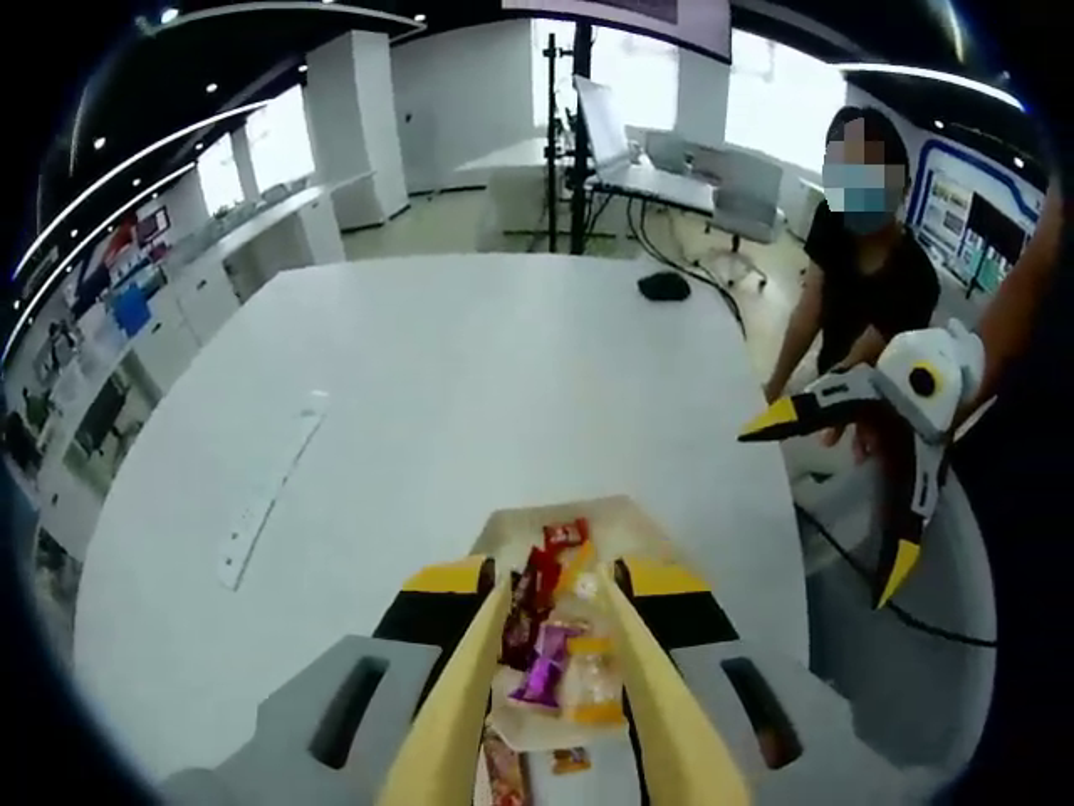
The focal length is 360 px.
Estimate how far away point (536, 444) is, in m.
0.368
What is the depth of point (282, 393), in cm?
43.2
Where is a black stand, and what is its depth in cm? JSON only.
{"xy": [579, 209], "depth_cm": 79.7}
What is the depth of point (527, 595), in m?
0.233
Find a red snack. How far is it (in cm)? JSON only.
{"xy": [561, 536], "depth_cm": 27.5}
